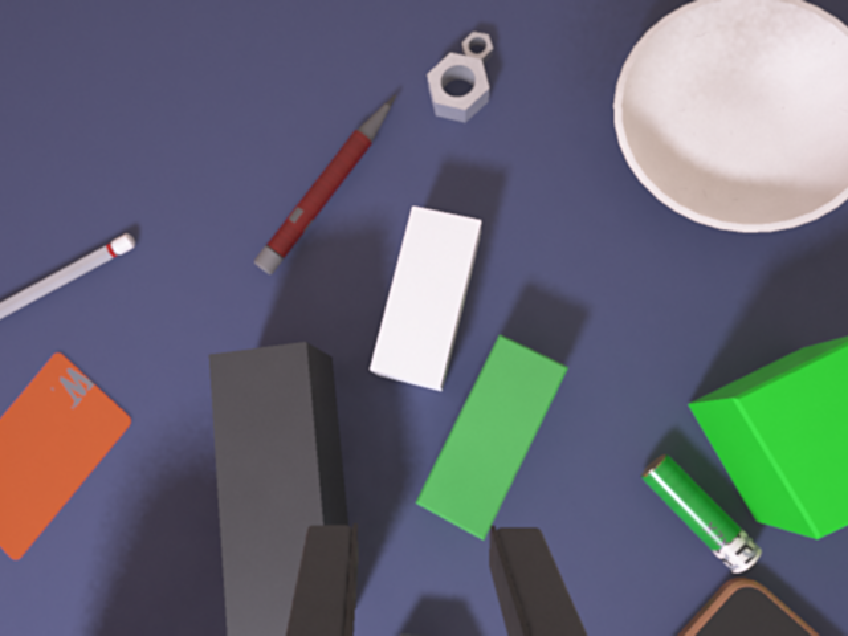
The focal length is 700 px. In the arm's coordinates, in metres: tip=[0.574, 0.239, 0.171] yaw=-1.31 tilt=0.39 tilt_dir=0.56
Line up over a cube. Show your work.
Cube: at (819, 436)
Going straight down, the gripper lands at: (442, 497)
Offset right in the picture ≈ 0.131 m
Offset up in the picture ≈ 0.024 m
Picture right, in the arm's axes = (cos(yaw), sin(yaw)) = (cos(-1.31), sin(-1.31)) = (0.258, -0.966)
Picture up, in the arm's axes = (-sin(yaw), cos(yaw)) = (0.966, 0.258)
Move = offset right · picture right + offset up · picture up = 0.131 · (0.258, -0.966) + 0.024 · (0.966, 0.258) = (0.057, -0.120) m
Goal = tip + move = (0.574, 0.239) + (0.057, -0.120) = (0.631, 0.119) m
Length of the move = √(0.057² + (-0.120)²) = 0.133 m
Lined up before the move (within 0.02 m)? 0.133 ≥ 0.02, so no
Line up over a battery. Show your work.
Battery: at (701, 514)
Going straight down, the gripper lands at: (442, 497)
Offset right in the picture ≈ 0.102 m
Offset up in the picture ≈ -0.006 m
Picture right, in the arm's axes = (cos(yaw), sin(yaw)) = (cos(-1.31), sin(-1.31)) = (0.258, -0.966)
Picture up, in the arm's axes = (-sin(yaw), cos(yaw)) = (0.966, 0.258)
Move = offset right · picture right + offset up · picture up = 0.102 · (0.258, -0.966) + (-0.006) · (0.966, 0.258) = (0.021, -0.100) m
Goal = tip + move = (0.574, 0.239) + (0.021, -0.100) = (0.595, 0.139) m
Length of the move = √(0.021² + (-0.100)²) = 0.102 m
Lined up before the move (within 0.02 m)? 0.102 ≥ 0.02, so no
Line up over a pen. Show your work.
Pen: at (321, 192)
Going straight down, the gripper lands at: (442, 497)
Offset right in the picture ≈ -0.056 m
Offset up in the picture ≈ 0.136 m
Picture right, in the arm's axes = (cos(yaw), sin(yaw)) = (cos(-1.31), sin(-1.31)) = (0.258, -0.966)
Picture up, in the arm's axes = (-sin(yaw), cos(yaw)) = (0.966, 0.258)
Move = offset right · picture right + offset up · picture up = -0.056 · (0.258, -0.966) + 0.136 · (0.966, 0.258) = (0.117, 0.089) m
Goal = tip + move = (0.574, 0.239) + (0.117, 0.089) = (0.691, 0.328) m
Length of the move = √(0.117² + 0.089²) = 0.147 m
Lined up before the move (within 0.02 m)? 0.147 ≥ 0.02, so no
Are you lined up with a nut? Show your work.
Nut: at (453, 72)
Going straight down, the gripper lands at: (442, 497)
Offset right in the picture ≈ 0.007 m
Offset up in the picture ≈ 0.194 m
Picture right, in the arm's axes = (cos(yaw), sin(yaw)) = (cos(-1.31), sin(-1.31)) = (0.258, -0.966)
Picture up, in the arm's axes = (-sin(yaw), cos(yaw)) = (0.966, 0.258)
Move = offset right · picture right + offset up · picture up = 0.007 · (0.258, -0.966) + 0.194 · (0.966, 0.258) = (0.189, 0.043) m
Goal = tip + move = (0.574, 0.239) + (0.189, 0.043) = (0.763, 0.282) m
Length of the move = √(0.189² + 0.043²) = 0.194 m
Lined up (within 0.02 m)? 0.194 ≥ 0.02, so no
